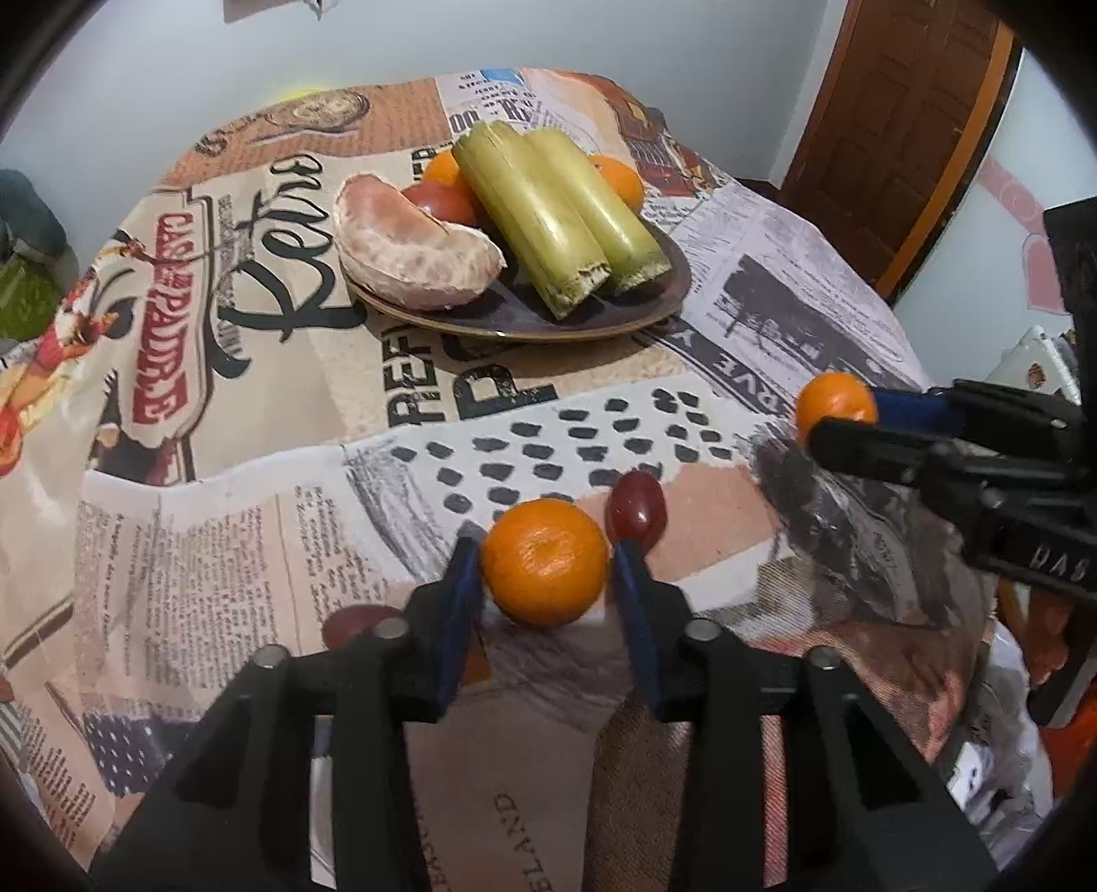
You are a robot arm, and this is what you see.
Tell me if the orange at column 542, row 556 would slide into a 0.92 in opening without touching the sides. No
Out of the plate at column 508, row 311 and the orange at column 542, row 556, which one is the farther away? The plate
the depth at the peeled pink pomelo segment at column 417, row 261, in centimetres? 15.7 cm
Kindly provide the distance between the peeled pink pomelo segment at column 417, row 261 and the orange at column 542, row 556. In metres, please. 0.127 m
